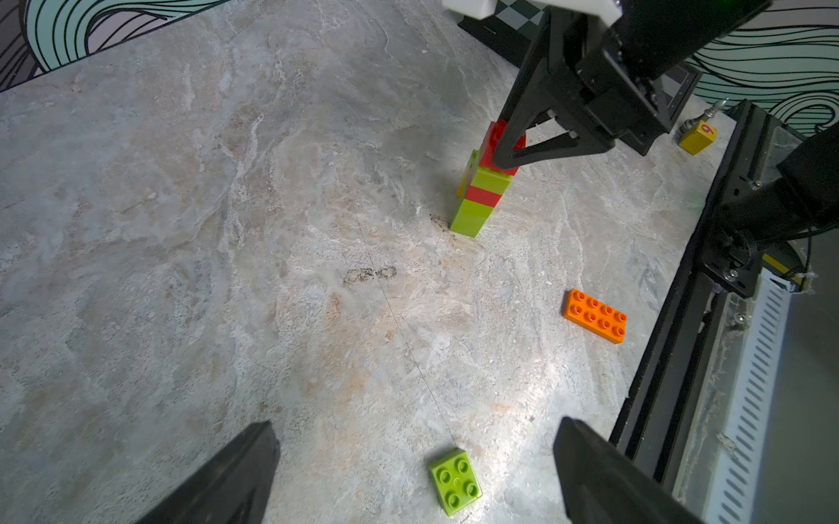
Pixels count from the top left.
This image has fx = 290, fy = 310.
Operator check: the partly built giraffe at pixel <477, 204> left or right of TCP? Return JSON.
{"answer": "right"}
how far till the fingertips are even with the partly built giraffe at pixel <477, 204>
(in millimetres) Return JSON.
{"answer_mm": 226}
